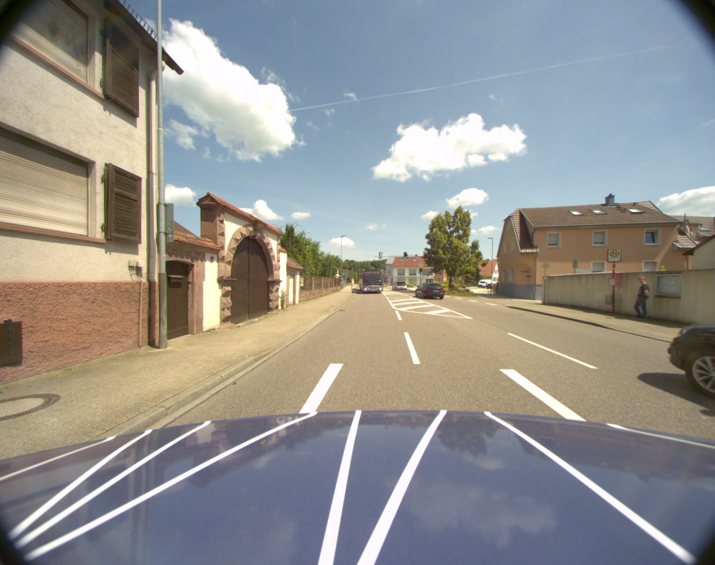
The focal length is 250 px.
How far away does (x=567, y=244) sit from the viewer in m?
23.5

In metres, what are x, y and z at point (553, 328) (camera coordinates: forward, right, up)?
(9.17, 7.11, -1.58)

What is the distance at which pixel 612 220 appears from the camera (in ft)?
75.3

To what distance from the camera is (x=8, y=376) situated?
3440mm

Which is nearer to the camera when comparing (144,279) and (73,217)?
(73,217)

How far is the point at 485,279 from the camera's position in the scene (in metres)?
74.4

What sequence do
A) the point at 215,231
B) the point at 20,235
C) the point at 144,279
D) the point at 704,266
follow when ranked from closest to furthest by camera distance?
the point at 20,235
the point at 144,279
the point at 215,231
the point at 704,266

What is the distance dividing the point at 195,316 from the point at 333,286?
2341cm

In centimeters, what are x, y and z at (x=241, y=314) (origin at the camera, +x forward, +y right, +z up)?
(1001, -468, -115)

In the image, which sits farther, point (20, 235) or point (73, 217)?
point (73, 217)

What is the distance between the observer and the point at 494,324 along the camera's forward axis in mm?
9792

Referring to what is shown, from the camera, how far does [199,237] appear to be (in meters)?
7.90

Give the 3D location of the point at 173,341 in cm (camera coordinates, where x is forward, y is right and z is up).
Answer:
(649, -479, -145)

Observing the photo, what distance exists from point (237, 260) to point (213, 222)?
6.73 feet

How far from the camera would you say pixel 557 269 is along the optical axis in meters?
23.8

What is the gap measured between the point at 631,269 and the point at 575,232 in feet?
18.3

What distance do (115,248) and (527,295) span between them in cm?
2931

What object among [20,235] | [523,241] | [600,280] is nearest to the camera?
[20,235]

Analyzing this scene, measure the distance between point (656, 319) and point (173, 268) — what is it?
17.1 metres

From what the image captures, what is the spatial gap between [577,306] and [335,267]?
2401 cm

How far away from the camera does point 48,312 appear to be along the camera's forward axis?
3846 millimetres

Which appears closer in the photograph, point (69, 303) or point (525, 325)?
point (69, 303)

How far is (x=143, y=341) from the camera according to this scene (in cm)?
541
